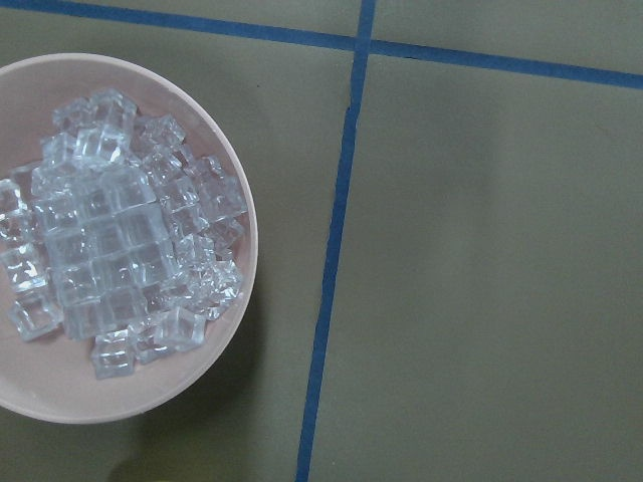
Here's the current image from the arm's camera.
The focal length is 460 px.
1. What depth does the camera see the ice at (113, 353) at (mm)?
about 302 mm
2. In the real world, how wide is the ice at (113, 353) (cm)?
about 2.5 cm
